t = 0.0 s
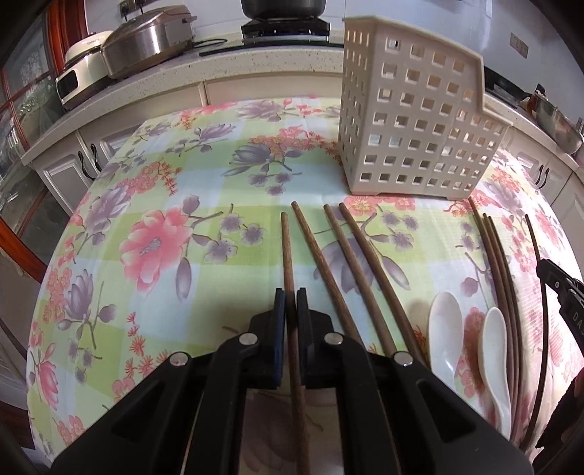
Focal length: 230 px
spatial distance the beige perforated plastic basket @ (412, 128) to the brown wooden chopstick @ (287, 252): 130 millimetres.
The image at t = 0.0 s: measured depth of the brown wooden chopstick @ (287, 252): 159 millimetres.
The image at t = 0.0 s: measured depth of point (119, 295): 139 millimetres.
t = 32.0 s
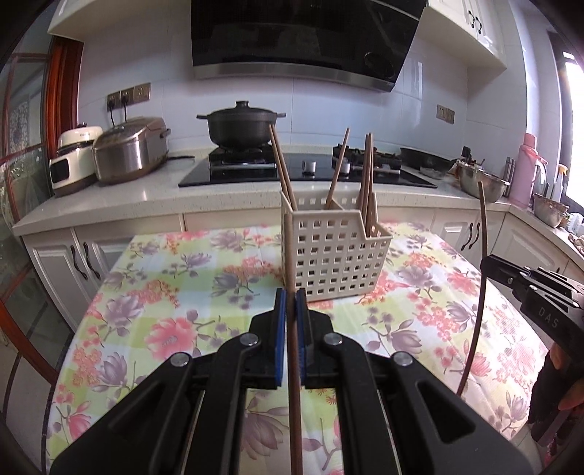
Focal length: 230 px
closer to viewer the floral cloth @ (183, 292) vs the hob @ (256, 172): The floral cloth.
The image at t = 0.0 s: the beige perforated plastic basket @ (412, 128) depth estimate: 130 millimetres.
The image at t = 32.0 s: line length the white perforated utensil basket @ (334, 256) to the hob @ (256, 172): 414 millimetres.
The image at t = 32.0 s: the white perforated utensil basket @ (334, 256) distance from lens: 285 millimetres.
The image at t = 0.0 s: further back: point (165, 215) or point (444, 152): Point (165, 215).
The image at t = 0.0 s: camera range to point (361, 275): 145 millimetres.
